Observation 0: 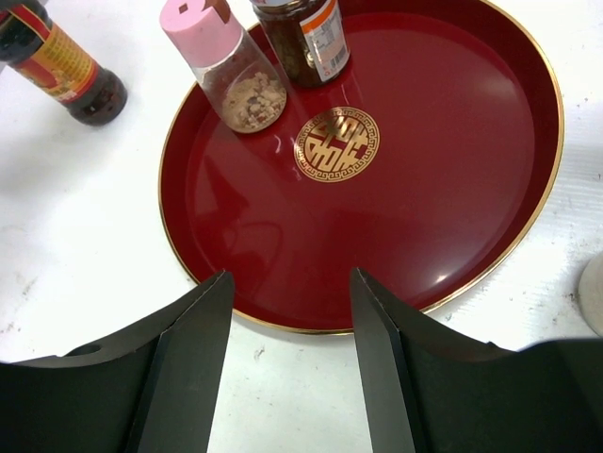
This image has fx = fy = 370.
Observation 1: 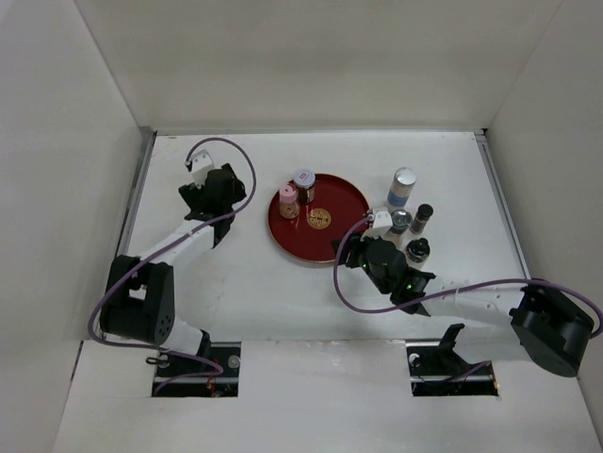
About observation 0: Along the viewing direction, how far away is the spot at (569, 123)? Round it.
About 10in from the camera.
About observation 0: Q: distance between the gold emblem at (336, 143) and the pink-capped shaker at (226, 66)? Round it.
Somewhere around 4in.
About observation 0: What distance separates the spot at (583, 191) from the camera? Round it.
I'd say 9in.
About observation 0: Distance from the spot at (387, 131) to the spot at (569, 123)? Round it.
Looks like 5in.
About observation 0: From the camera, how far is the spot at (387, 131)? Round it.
11in or so.
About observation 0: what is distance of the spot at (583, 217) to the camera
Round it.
9in, roughly.
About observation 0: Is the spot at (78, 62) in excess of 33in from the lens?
Nope
